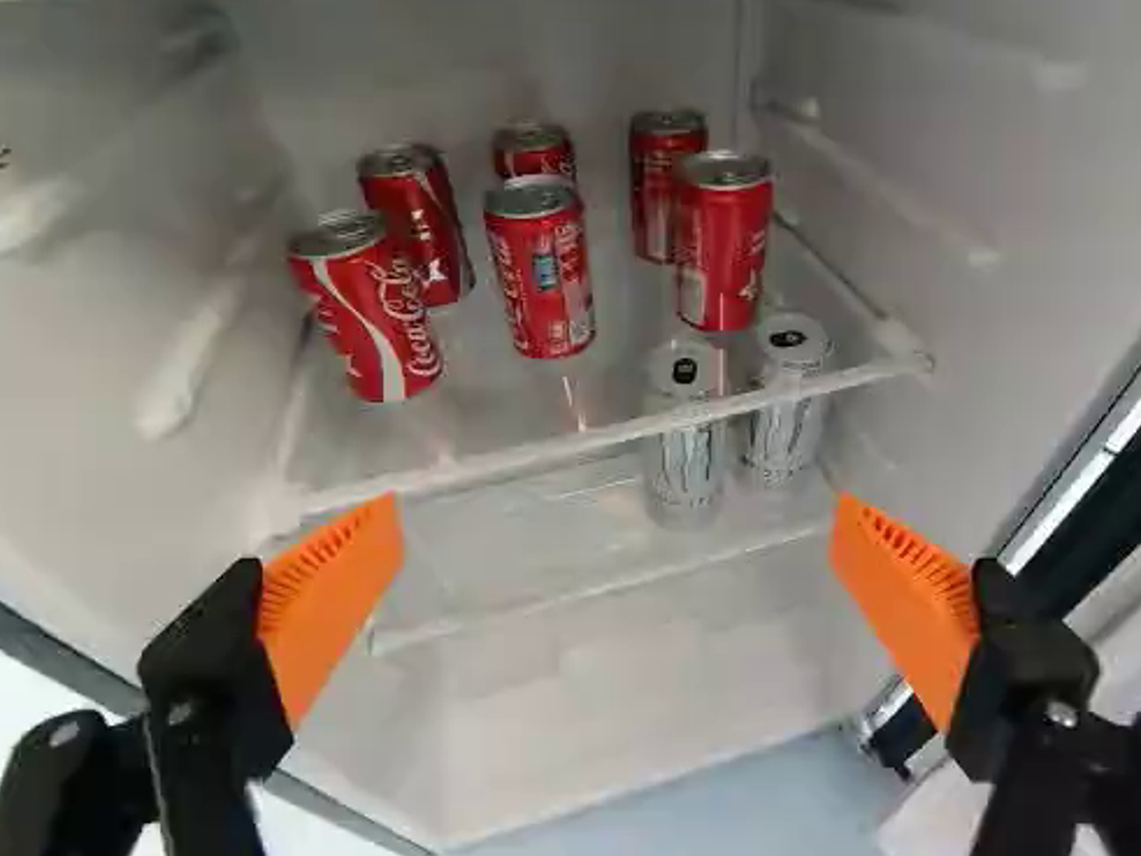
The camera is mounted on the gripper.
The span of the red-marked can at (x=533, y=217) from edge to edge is 5.3 centimetres.
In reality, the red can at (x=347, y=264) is 5.5 centimetres wide.
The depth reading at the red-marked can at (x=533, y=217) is 29.8 centimetres.
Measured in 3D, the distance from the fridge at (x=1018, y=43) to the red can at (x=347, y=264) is 32.8 centimetres.
